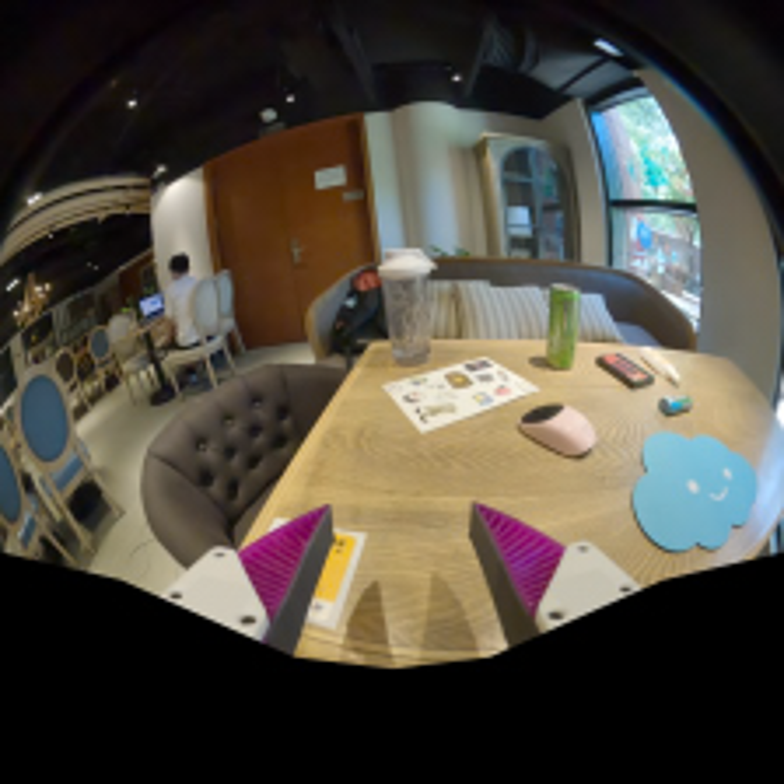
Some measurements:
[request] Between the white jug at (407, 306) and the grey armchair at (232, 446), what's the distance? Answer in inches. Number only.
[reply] 19.8
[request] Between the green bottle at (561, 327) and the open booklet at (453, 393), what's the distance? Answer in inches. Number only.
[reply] 9.2
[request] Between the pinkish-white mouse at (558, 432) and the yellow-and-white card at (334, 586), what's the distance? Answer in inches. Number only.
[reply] 11.4
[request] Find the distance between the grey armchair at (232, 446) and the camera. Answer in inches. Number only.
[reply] 25.3
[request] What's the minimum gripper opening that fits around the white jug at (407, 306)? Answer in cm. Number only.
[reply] 7.6
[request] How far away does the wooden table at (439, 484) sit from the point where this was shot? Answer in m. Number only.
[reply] 0.312
